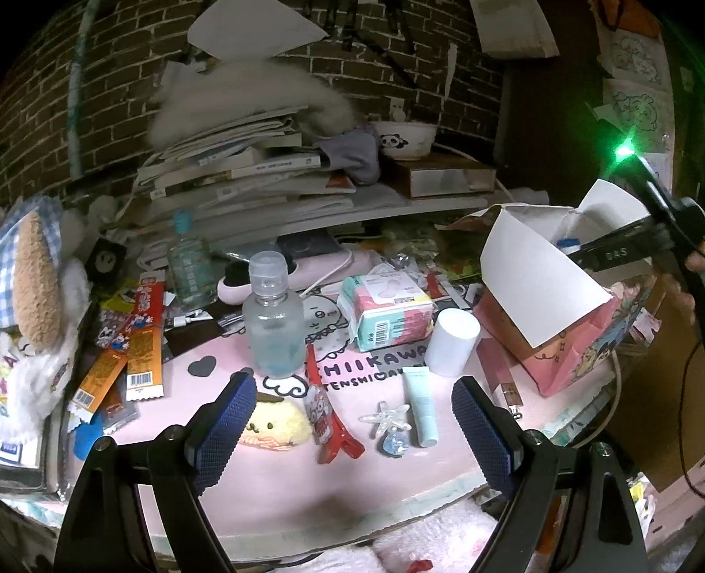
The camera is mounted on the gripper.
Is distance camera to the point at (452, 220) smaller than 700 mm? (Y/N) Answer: Y
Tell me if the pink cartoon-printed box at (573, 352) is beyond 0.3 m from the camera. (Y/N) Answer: N
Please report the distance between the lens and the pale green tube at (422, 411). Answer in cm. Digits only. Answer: 19.4
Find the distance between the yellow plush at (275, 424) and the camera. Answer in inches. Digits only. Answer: 6.4
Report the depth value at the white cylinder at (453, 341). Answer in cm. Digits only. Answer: 21.6
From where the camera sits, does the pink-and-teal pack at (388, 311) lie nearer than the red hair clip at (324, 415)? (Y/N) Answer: N
